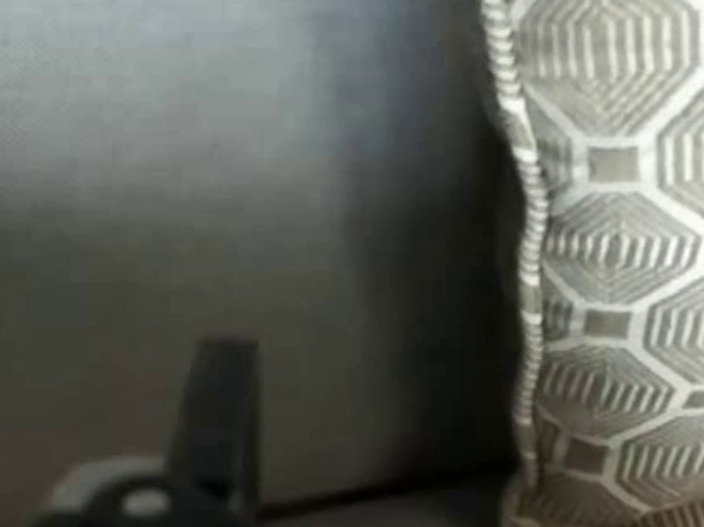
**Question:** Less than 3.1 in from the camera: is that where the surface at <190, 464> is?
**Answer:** no

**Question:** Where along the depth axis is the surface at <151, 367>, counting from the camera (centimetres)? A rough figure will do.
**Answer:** It's roughly 38 cm from the lens.

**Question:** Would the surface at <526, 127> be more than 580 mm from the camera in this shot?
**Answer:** no

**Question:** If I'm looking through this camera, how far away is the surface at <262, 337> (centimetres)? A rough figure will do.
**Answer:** I'd estimate 40 cm.

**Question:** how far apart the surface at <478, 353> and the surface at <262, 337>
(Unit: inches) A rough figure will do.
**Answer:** Estimated: 4 in.

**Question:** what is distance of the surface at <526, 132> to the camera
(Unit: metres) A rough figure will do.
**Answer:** Close to 0.32 m.

